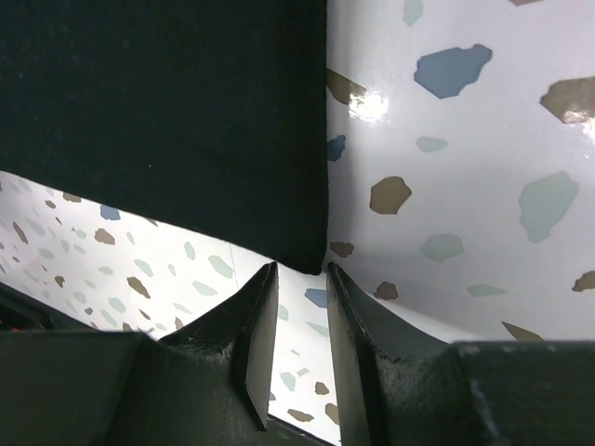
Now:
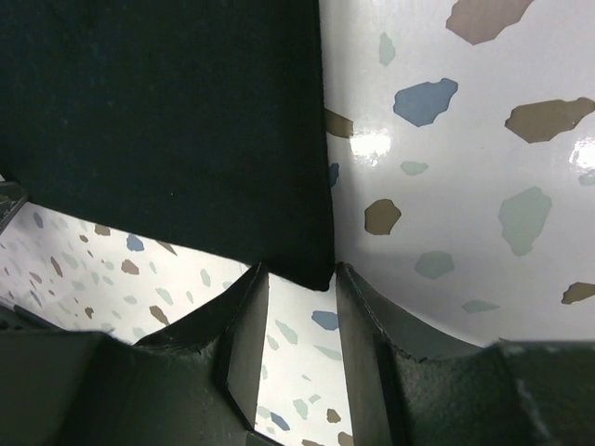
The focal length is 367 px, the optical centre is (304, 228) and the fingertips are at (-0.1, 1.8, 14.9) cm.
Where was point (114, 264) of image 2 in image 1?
[87, 232]
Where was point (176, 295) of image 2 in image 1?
[156, 268]
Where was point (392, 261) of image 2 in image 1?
[397, 242]
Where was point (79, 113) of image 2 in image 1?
[37, 63]
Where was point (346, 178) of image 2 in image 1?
[353, 152]
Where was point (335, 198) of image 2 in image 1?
[334, 177]
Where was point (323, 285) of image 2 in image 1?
[314, 269]
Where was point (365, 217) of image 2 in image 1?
[371, 195]
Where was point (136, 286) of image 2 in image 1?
[111, 256]
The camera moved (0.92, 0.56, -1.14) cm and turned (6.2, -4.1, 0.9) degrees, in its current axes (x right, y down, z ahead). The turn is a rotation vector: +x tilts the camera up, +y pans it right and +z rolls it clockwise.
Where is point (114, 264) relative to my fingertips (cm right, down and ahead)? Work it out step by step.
Same point in image 1: (87, 232)
Lens distortion: small
Without the rotation = (87, 232) rotated by (-6.2, 4.1, -0.9) degrees = (120, 274)
Parallax in y = 274 - 264 = 10 px
Pixels from centre = 274 - 228 = 46 px
Depth = (focal length × move down - pixels from centre × move ahead) / parallax = (367 × 0.56 - 46 × (-1.14)) / 10 = (205.52 - (-52.44)) / 10 = 257.96 / 10 = 25.8 cm
Right of the camera = (x - centre x) × depth / focal length = (114 - 304) × 25.8 / 367 = -13.4 cm
Down from the camera = (y - centre y) × depth / focal length = (264 - 228) × 25.8 / 367 = 2.5 cm
Offset = (right, down, depth) - fingertips = (-13.4, 2.5, 25.8) - (-0.1, 1.8, 14.9) = (-13.3, 0.7, 10.9) cm
Between the fingers? no
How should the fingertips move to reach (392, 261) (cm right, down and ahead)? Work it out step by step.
Same point in image 1: (397, 242)
Lens distortion: small
Without the rotation = (397, 242) rotated by (-6.2, 4.1, -0.9) degrees = (427, 281)
Parallax in x = 427 - 392 = 35 px
Pixels from centre = 427 - 304 = 123 px
Depth = (focal length × move right - pixels from centre × move ahead) / parallax = (367 × 0.92 - 123 × (-1.14)) / 35 = (337.64 - (-140.22)) / 35 = 477.86 / 35 = 13.7 cm
Right of the camera = (x - centre x) × depth / focal length = (392 - 304) × 13.7 / 367 = 3.3 cm
Down from the camera = (y - centre y) × depth / focal length = (261 - 228) × 13.7 / 367 = 1.2 cm
Offset = (right, down, depth) - fingertips = (3.3, 1.2, 13.7) - (-0.1, 1.8, 14.9) = (3.4, -0.6, -1.2) cm
Between the fingers? maybe
